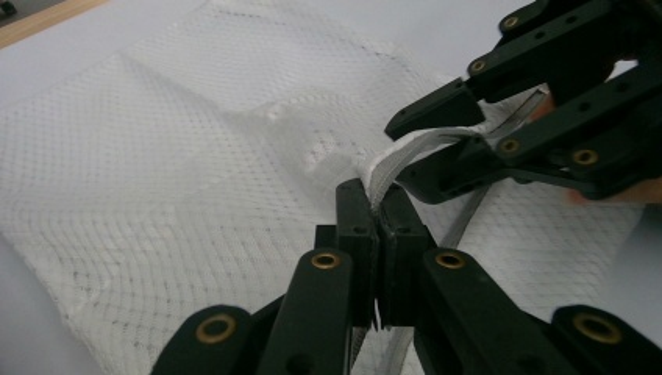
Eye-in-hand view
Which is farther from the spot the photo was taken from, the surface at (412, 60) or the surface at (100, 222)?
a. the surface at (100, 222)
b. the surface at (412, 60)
b.
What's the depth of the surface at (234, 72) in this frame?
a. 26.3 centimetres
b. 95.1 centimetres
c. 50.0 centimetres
a.
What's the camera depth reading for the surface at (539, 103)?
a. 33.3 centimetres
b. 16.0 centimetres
b.
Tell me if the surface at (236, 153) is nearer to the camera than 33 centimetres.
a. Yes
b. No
a.
